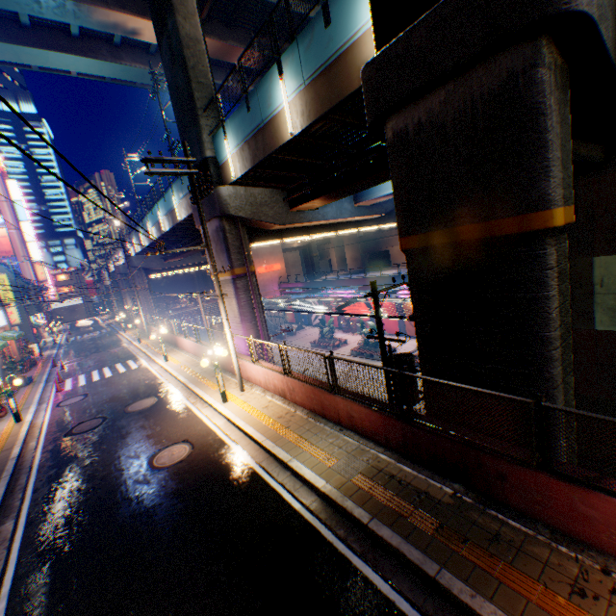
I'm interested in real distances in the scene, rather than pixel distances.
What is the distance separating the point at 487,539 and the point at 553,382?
10.5 feet

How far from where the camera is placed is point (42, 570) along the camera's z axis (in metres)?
6.35

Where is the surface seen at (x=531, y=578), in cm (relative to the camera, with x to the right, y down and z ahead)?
(321, 388, 441)

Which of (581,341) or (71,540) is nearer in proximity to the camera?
(71,540)

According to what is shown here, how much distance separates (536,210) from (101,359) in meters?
30.0

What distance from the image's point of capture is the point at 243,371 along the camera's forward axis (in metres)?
14.1

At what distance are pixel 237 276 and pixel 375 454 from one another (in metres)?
12.0

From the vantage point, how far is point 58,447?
1162 cm

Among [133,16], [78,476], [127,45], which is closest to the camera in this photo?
[78,476]

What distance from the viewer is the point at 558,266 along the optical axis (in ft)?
19.8

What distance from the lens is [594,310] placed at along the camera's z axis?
41.2 feet

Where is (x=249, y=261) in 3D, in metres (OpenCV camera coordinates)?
(-3.23, -2.59, 17.11)

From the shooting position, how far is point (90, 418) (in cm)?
1378

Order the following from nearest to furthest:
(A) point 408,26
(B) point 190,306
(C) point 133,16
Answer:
(A) point 408,26 < (C) point 133,16 < (B) point 190,306

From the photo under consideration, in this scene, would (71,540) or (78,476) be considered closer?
(71,540)

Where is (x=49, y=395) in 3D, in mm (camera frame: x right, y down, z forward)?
(-15431, 5201, 18391)

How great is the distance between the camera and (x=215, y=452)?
30.7 feet

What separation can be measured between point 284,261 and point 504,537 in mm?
55477

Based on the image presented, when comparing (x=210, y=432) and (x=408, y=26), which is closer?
(x=408, y=26)

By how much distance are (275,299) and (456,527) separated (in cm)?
3064

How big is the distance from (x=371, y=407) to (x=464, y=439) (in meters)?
2.42

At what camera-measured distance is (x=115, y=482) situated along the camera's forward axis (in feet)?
28.9

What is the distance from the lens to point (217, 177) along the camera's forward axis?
16.0 meters
